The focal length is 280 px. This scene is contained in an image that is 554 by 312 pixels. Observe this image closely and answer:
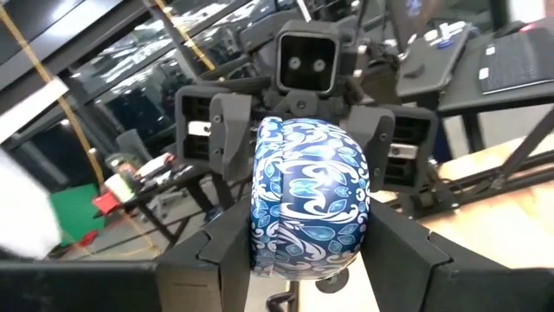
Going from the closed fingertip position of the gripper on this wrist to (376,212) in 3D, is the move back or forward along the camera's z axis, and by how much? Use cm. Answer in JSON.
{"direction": "back", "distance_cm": 2.2}

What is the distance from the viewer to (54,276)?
0.116 feet

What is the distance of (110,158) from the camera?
290.4 cm

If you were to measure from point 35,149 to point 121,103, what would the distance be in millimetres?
1568

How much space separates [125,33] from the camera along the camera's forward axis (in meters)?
3.492

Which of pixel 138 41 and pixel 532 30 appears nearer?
pixel 532 30

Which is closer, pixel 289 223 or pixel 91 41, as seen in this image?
pixel 289 223

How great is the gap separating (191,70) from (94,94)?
1.241m

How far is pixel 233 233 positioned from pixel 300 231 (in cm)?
2.0

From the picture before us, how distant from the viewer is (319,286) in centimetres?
59.7

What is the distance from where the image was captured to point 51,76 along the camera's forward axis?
3.405 meters

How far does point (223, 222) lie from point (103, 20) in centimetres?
422.3

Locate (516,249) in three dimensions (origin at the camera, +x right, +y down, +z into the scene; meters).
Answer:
(0.469, 0.179, 0.548)

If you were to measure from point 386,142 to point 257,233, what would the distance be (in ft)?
0.410

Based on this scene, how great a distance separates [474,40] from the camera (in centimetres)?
124.1

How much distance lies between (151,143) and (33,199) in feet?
6.767

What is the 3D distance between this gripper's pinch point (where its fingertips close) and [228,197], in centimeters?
258.8

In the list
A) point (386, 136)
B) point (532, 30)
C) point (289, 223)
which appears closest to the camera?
point (289, 223)

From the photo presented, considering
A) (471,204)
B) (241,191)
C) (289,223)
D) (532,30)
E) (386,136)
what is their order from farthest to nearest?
1. (241,191)
2. (532,30)
3. (471,204)
4. (386,136)
5. (289,223)

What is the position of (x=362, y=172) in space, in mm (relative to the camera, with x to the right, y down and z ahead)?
(26, 4, 89)

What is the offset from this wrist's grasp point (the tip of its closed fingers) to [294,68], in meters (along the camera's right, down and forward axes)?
(0.001, -0.088, 0.104)

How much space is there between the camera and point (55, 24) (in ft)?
10.573

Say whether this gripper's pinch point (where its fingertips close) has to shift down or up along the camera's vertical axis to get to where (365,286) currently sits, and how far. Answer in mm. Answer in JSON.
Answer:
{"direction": "down", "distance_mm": 254}

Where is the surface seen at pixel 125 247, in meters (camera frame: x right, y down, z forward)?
(-1.929, 1.105, 3.470)

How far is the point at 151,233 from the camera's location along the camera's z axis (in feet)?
11.182

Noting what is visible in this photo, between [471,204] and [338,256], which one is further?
[471,204]

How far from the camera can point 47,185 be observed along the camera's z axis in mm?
4139
